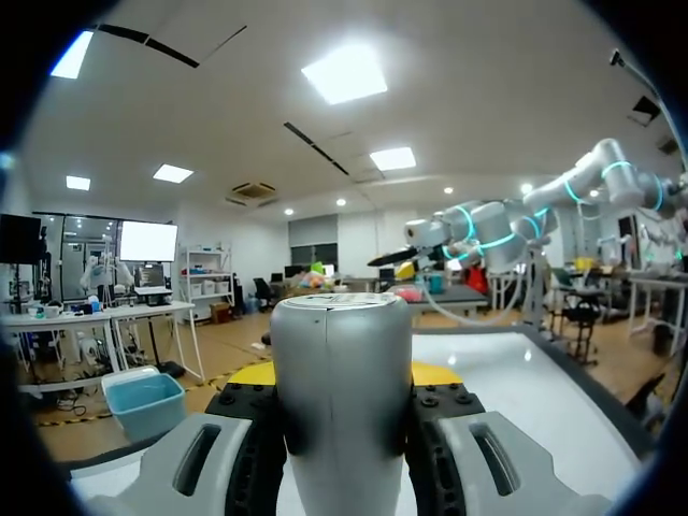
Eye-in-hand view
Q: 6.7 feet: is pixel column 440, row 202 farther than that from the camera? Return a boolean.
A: true
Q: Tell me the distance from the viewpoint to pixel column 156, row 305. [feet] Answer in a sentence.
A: Measured from the camera, pixel column 156, row 305 is 4.6 feet away.
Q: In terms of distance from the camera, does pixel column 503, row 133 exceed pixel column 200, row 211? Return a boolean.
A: false
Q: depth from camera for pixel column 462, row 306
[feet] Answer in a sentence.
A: The distance between the lens and pixel column 462, row 306 is 4.5 feet.
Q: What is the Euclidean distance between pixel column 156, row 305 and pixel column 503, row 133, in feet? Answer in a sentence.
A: distance from pixel column 156, row 305 to pixel column 503, row 133 is roughly 13.9 feet
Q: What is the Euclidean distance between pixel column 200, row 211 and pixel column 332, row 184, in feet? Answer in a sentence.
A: distance from pixel column 200, row 211 to pixel column 332, row 184 is roughly 9.7 feet
